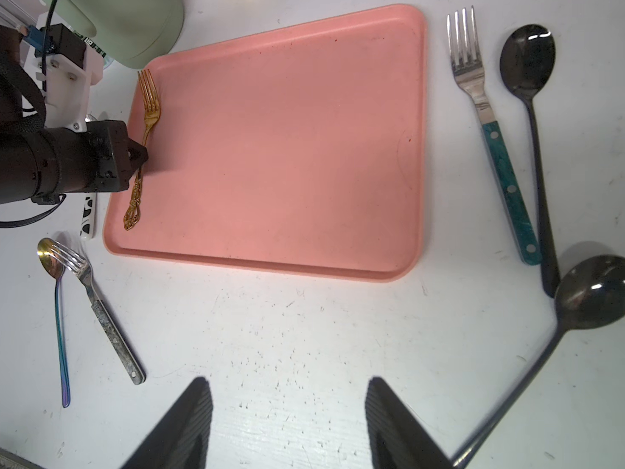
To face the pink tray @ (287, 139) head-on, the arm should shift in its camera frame up.
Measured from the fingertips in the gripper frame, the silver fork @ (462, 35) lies 17.0 cm right, 12.2 cm up and 26.9 cm forward.
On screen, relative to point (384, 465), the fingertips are higher.
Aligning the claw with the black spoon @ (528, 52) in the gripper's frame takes 20.1 cm right and 10.5 cm up.
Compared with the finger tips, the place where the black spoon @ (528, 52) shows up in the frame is higher.
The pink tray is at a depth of 32.0 cm.
